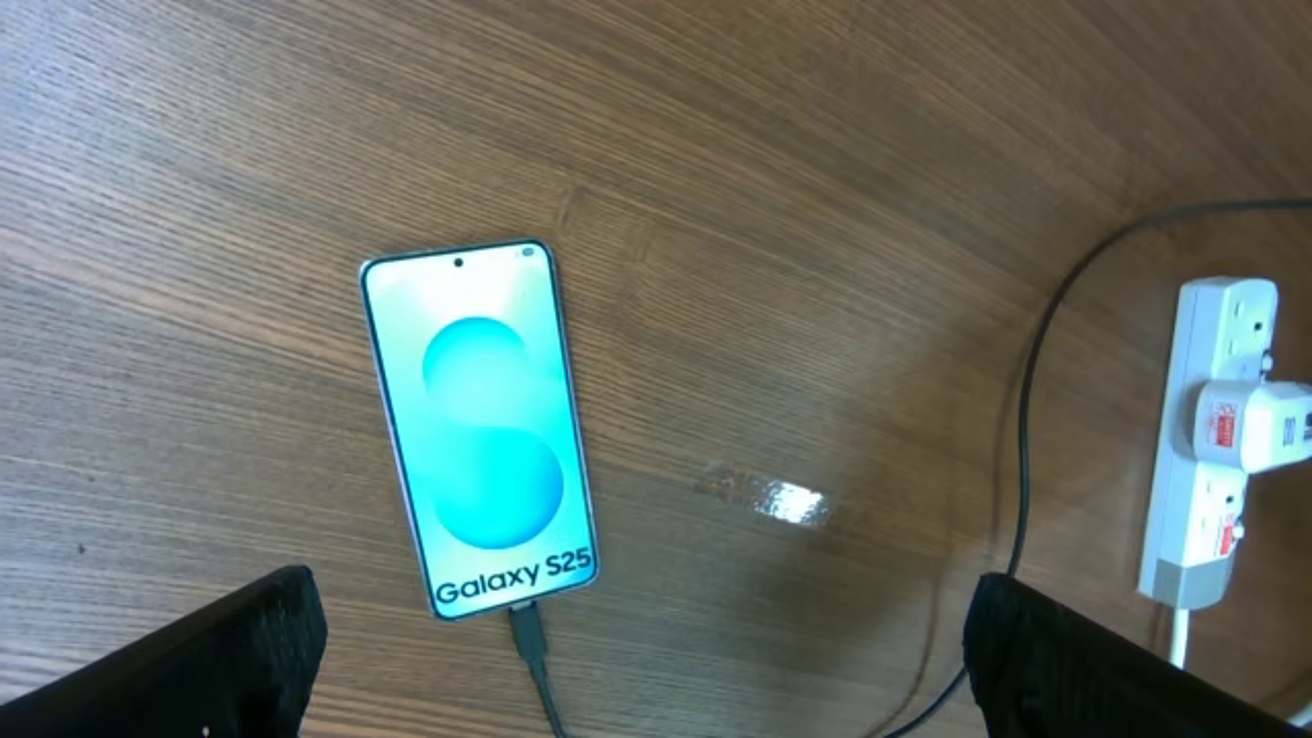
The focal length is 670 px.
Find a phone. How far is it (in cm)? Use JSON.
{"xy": [462, 304], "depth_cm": 24.8}
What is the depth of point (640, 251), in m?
0.278
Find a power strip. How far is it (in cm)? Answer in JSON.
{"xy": [1226, 306], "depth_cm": 37.8}
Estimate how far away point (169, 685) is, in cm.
6.5
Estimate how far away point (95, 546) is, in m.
0.227
